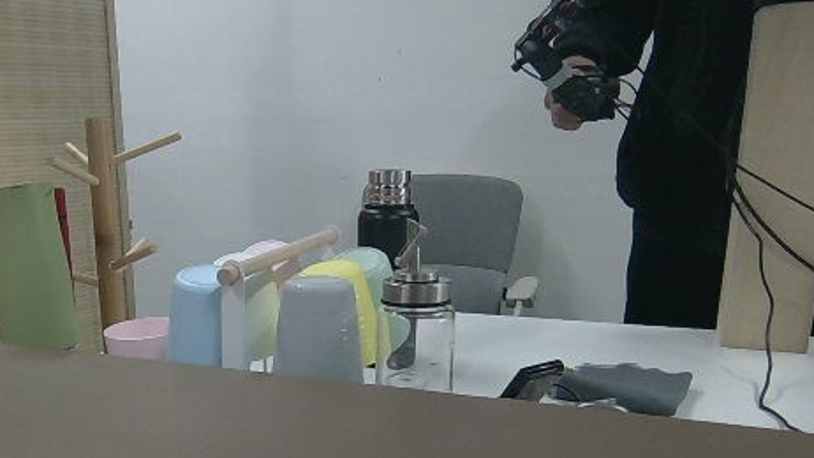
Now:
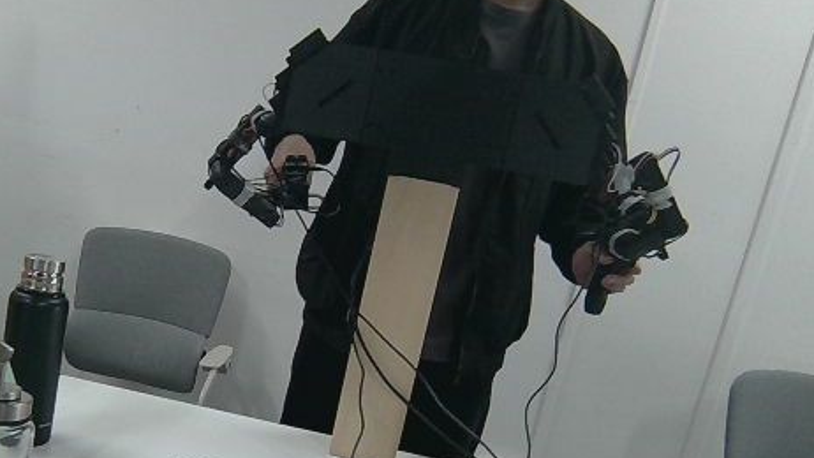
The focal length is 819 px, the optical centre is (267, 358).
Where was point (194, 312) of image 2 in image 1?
[488, 248]
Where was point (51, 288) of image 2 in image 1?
[400, 199]
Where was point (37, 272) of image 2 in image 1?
[384, 185]
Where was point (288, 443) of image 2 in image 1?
[667, 340]
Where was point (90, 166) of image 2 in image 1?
[359, 121]
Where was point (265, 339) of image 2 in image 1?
[568, 266]
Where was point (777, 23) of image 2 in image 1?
out of view
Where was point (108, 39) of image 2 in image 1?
out of view
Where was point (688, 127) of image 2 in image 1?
out of view
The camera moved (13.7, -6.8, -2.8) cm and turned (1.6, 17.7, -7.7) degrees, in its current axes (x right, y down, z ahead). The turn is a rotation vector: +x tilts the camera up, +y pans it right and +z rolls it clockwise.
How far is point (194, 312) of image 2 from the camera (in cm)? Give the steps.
Same point in image 1: (488, 248)
Lens distortion: small
With the camera's turn undone = (488, 248) rotated by (-1.6, -17.7, 7.7) degrees = (241, 288)
Parallax in x = 241 - 194 = 47 px
Pixels from centre = 241 - 267 = -26 px
Depth = (focal length * move right - pixels from centre * move ahead) / parallax = (819 * 13.7 - (-26) * (-2.8)) / 47 = (11220.3 - 72.8) / 47 = 11147.5 / 47 = 237.2 cm
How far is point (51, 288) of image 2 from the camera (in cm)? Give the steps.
Same point in image 1: (400, 199)
Lens distortion: small
With the camera's turn undone = (400, 199) rotated by (-1.6, -17.7, 7.7) degrees = (164, 226)
Parallax in x = 164 - 51 = 113 px
Pixels from centre = 164 - 267 = -103 px
Depth = (focal length * move right - pixels from centre * move ahead) / parallax = (819 * 13.7 - (-103) * (-2.8)) / 113 = (11220.3 - 288.4) / 113 = 10931.9 / 113 = 96.7 cm
